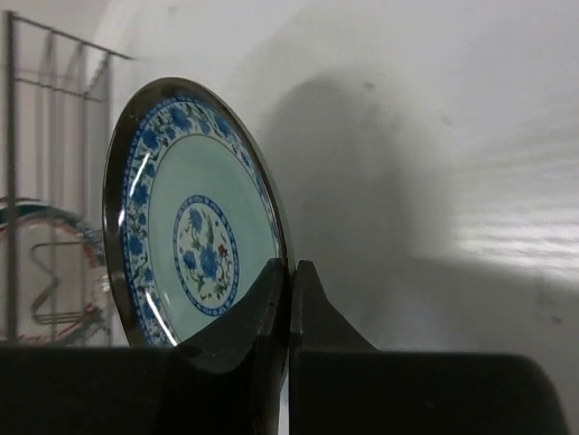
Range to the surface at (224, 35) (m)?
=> 0.274 m
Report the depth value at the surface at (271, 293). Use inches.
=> 4.3 in
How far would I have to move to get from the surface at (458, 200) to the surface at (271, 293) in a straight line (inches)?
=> 2.5 in
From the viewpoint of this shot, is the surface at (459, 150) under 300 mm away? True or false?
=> true
